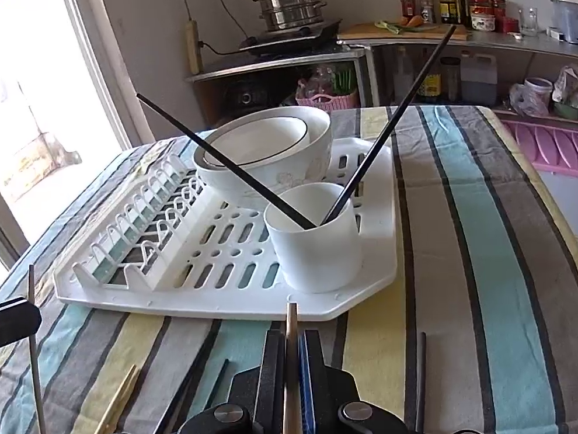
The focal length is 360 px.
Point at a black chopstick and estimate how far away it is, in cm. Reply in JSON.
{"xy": [285, 208], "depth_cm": 28.0}
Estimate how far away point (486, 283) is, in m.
0.257
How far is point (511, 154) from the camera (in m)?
0.384
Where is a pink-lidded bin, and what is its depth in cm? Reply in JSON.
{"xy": [574, 169], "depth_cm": 91.8}
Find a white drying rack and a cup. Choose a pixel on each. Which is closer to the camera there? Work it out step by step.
White drying rack: at (168, 247), depth ≈ 35.5 cm
Cup: at (320, 258), depth ≈ 25.4 cm
Depths: 25.4 < 35.5
Closer to the camera: cup
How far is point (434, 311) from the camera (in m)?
0.252
